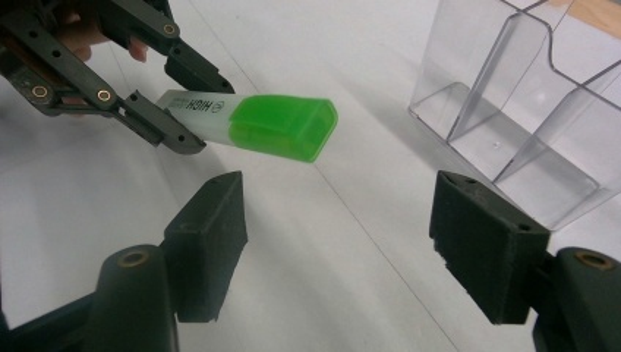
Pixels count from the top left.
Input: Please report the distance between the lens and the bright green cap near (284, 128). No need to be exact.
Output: 12 centimeters.
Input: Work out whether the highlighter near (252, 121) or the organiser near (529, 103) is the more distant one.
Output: The organiser.
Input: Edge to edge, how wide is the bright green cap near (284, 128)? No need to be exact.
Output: 2 centimeters.
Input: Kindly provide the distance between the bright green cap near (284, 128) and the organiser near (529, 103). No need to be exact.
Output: 13 centimeters.
